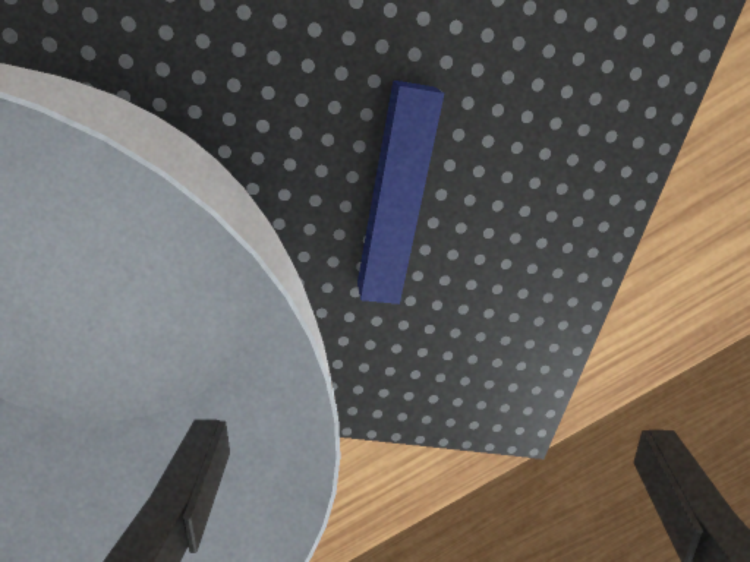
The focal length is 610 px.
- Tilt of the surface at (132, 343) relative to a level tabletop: 0°
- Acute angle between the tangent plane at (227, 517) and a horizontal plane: 79°
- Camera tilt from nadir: 27°
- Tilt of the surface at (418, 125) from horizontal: 0°
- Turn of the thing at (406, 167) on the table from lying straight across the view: 80°
